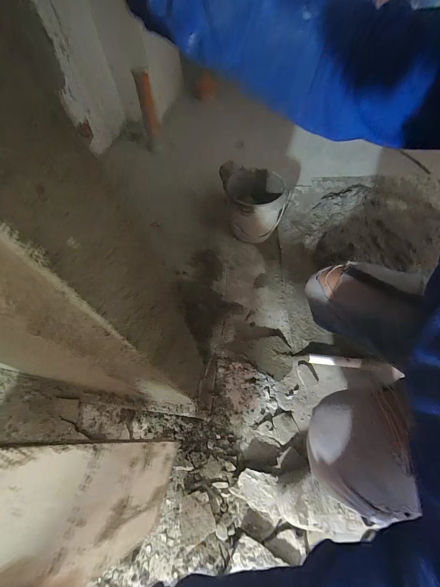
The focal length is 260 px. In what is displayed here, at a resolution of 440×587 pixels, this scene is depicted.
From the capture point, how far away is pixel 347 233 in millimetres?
918

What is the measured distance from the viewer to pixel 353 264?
0.600 metres

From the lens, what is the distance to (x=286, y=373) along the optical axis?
73.0 cm

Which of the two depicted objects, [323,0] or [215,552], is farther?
[215,552]

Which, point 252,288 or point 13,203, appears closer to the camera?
point 13,203

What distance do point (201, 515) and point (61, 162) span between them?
0.690 metres

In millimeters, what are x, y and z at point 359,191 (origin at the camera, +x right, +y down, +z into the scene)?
(552, -404, 1027)

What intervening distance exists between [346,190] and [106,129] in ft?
3.912

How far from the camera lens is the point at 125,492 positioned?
37.1 cm

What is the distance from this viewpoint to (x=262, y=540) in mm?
552

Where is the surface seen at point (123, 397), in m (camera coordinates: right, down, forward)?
(-0.267, 0.286, 0.719)

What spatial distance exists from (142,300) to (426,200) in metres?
1.221

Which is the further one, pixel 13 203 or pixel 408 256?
pixel 408 256

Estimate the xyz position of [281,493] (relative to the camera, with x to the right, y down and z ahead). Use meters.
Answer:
(0.129, 0.417, 0.543)

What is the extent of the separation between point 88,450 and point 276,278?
0.734 meters

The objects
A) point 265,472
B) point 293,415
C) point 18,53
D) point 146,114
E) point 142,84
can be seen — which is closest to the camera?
point 18,53

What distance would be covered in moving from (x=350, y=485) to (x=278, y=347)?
479 mm

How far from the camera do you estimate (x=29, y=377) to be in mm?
749

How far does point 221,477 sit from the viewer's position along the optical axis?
60.9 cm

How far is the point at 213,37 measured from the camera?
23.9 cm

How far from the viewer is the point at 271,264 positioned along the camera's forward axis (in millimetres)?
926

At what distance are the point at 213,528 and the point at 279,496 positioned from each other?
0.158 m

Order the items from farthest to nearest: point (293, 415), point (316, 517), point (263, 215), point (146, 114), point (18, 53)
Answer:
point (146, 114)
point (263, 215)
point (293, 415)
point (316, 517)
point (18, 53)
